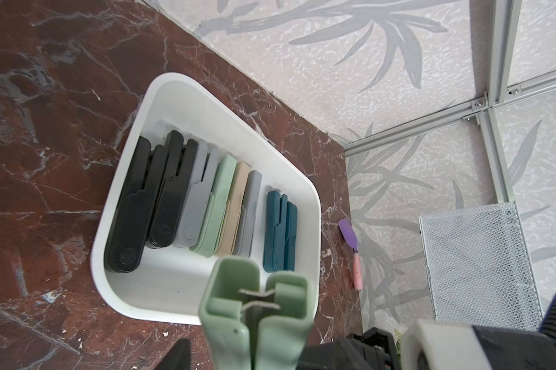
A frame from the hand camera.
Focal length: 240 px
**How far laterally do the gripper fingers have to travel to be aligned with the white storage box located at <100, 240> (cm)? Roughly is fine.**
Best guess: 13cm to the left.

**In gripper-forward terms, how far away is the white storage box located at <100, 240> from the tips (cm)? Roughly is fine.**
About 10cm.

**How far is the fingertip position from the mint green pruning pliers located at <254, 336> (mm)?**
Looks like 11mm.

